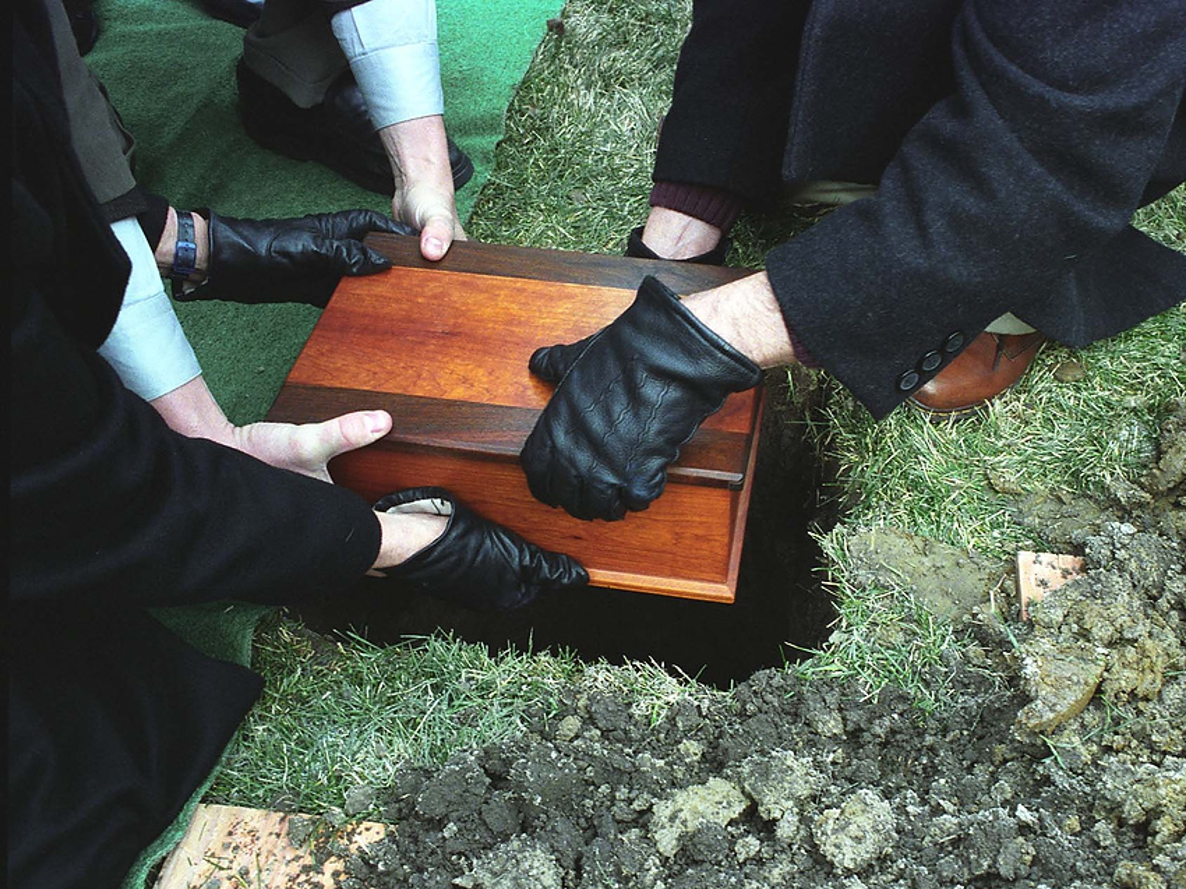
how long the wooden box seen at column 496, row 404 in real life
I need it in cm. Reply in plain English. Approximately 37.0 centimetres.
gripper aperture needed for the black dress shoe seen at column 328, row 133, in cm? Reply in plain English. Something like 10.5 centimetres.
Please check if the black leather glove seen at column 628, row 406's width goes beyond 7 centimetres. Yes or no? yes
I'm trying to tell which is farther from the camera, the wooden box seen at column 496, row 404 or the brown leather shoe seen at column 980, row 373. Reply in plain English. The farther one is the brown leather shoe.
